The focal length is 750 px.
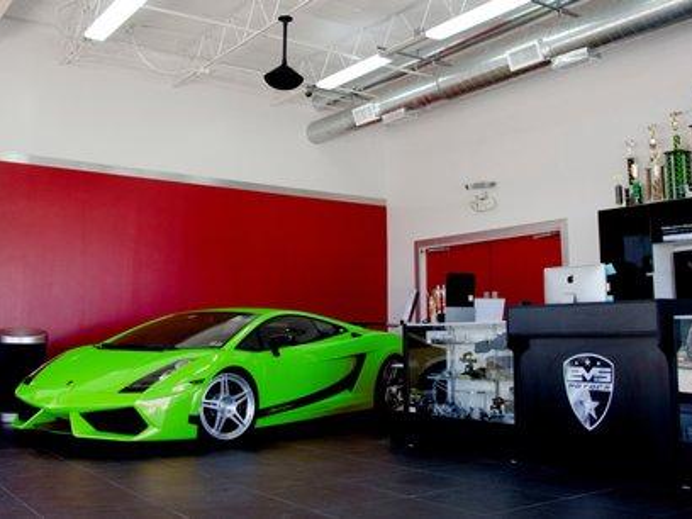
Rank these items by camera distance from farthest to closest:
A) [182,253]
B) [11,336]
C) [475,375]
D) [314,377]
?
[182,253] > [11,336] > [314,377] > [475,375]

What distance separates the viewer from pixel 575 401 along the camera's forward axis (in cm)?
415

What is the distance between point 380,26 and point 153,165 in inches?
115

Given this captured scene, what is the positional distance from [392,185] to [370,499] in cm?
711

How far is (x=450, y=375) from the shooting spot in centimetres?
514

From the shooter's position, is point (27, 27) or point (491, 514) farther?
point (27, 27)

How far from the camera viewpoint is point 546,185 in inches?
322

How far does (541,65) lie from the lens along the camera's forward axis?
650cm

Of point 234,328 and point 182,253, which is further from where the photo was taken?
point 182,253

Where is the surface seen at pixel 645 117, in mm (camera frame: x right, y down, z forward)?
(2921, -1382, 7253)

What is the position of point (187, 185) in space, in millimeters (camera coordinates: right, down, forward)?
(-1798, -838, 8621)

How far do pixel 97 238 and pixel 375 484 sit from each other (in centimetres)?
510

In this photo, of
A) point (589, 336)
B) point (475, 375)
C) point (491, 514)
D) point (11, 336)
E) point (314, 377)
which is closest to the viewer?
point (491, 514)

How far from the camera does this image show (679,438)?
3.73 meters

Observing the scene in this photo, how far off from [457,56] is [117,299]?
4518 mm

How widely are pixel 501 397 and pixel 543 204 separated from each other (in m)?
3.92

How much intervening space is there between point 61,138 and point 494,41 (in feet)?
14.9

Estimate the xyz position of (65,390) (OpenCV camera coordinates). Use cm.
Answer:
(-181, 85, 492)

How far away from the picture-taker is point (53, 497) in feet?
11.6

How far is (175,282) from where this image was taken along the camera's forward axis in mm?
8428

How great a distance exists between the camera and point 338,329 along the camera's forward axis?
626cm

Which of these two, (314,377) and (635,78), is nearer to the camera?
(314,377)

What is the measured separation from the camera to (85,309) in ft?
25.7
